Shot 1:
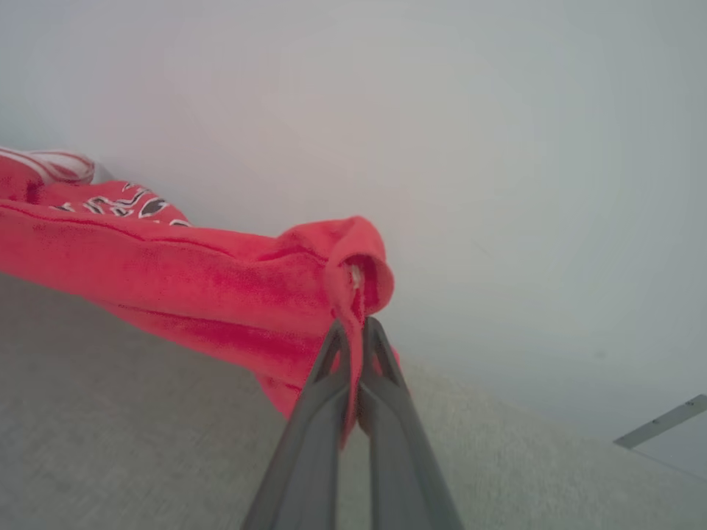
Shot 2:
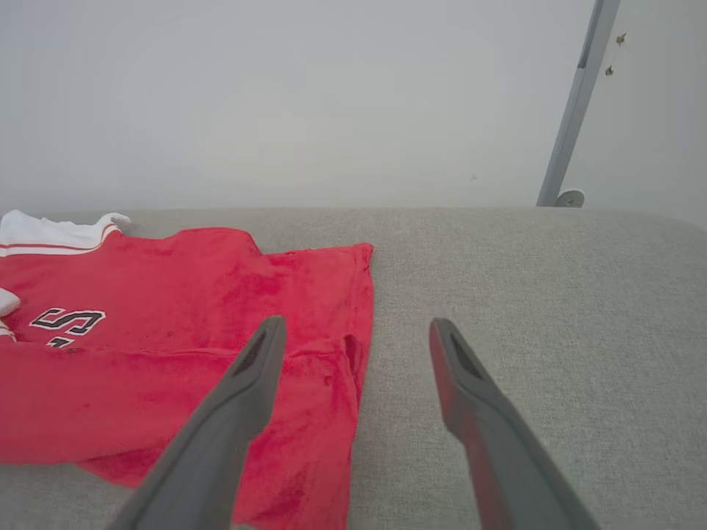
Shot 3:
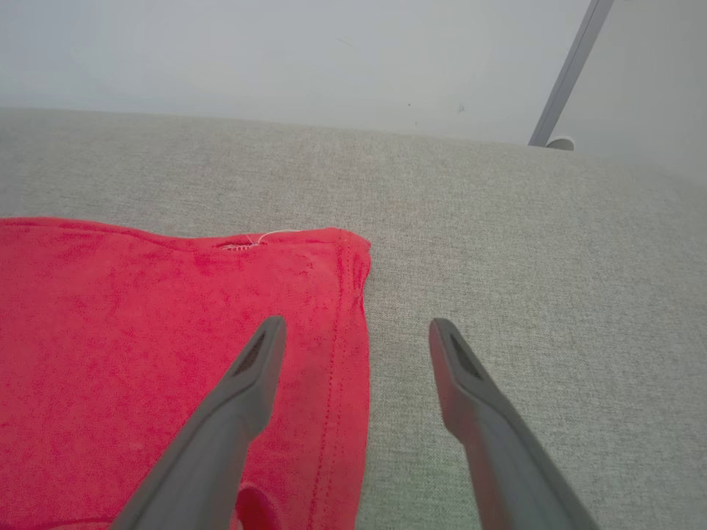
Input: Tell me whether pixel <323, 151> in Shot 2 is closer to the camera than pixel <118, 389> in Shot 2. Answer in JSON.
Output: {"result": false}
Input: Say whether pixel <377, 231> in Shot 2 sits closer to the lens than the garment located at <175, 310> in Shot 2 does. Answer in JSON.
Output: {"result": false}
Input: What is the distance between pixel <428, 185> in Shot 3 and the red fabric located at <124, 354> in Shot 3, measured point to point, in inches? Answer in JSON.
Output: {"result_in": 8.3}
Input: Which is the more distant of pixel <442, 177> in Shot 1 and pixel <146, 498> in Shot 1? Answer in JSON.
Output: {"result": "pixel <442, 177> in Shot 1"}
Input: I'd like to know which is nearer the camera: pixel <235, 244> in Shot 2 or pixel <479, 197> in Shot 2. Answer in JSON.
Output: {"result": "pixel <235, 244> in Shot 2"}
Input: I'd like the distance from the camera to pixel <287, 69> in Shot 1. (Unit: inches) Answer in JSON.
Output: {"result_in": 10.1}
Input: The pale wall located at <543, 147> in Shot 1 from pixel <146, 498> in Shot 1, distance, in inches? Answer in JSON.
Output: {"result_in": 11.8}
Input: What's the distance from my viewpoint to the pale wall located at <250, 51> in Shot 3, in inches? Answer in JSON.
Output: {"result_in": 16.3}
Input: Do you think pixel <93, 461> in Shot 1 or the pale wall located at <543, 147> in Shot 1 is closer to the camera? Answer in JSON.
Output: {"result": "pixel <93, 461> in Shot 1"}
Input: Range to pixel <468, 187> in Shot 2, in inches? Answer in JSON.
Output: {"result_in": 21.8}
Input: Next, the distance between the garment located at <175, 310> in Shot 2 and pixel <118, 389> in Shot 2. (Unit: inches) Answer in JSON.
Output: {"result_in": 2.9}
